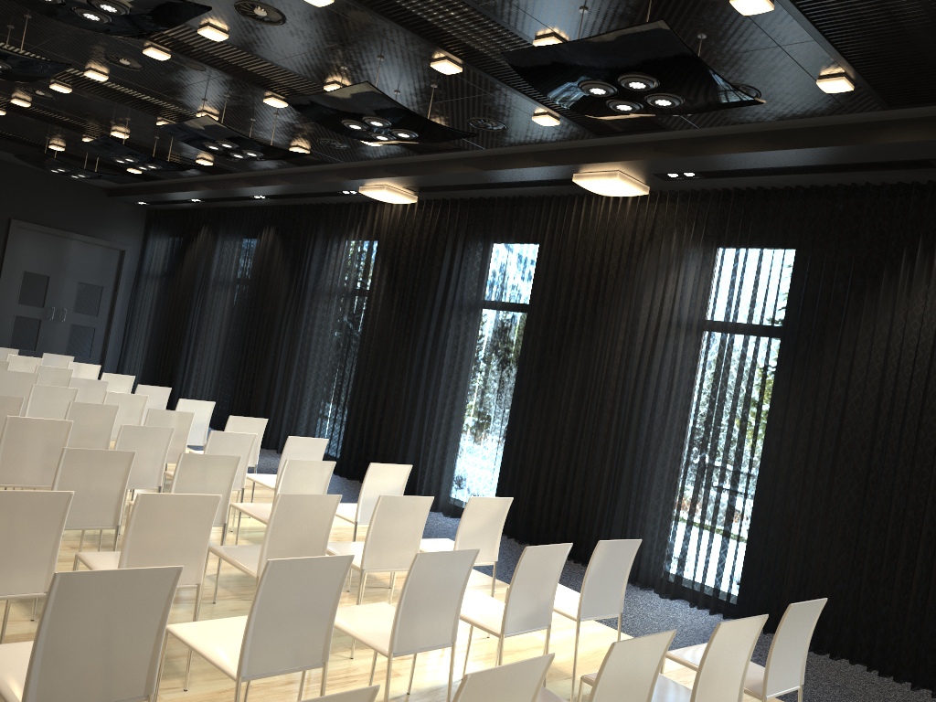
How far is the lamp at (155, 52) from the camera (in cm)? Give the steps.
Edge pixels: (144, 48), (170, 58)
Actual span ≈ 22.0 cm
Apparent span = √((170 − 144)² + (58 − 48)²) = 28 px
Focal length ≈ 810 px
Depth = focal length × actual span / apparent span = 810 × 22.0 / 28 = 636.4 cm
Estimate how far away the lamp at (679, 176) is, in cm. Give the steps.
Edge pixels: (655, 174), (702, 174)
Actual span ≈ 39.1 cm
Apparent span = 702 − 655 = 47 px
Depth = focal length × actual span / apparent span = 810 × 39.1 / 47 = 673.9 cm
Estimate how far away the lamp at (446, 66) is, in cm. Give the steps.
Edge pixels: (433, 58), (461, 72)
Actual span ≈ 21.7 cm
Apparent span = √((461 − 433)² + (72 − 58)²) = 31 px
Depth = focal length × actual span / apparent span = 810 × 21.7 / 31 = 567.0 cm
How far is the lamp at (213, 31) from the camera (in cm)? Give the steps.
Edge pixels: (199, 27), (228, 38)
Actual span ≈ 22.4 cm
Apparent span = √((228 − 199)² + (38 − 27)²) = 31 px
Depth = focal length × actual span / apparent span = 810 × 22.4 / 31 = 585.3 cm
